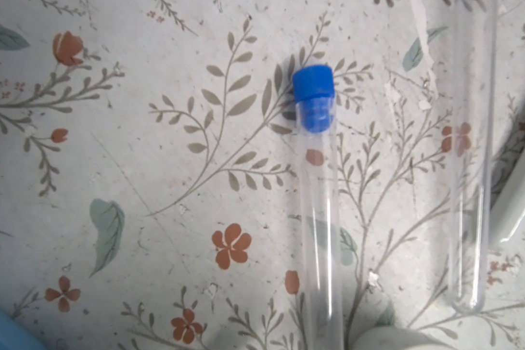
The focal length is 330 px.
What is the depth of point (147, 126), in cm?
12.8
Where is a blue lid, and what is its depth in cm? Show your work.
Location: (312, 80)
Opposite edges: (293, 85), (333, 79)
Apparent span = sqrt((333 - 293)^2 + (85 - 79)^2) = 40 px
Actual span ≈ 1.4 cm
Distance from the camera = focal length * actual span / apparent span = 330 * 1.4 / 40 = 11.5 cm
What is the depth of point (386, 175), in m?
0.138
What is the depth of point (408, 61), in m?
0.135
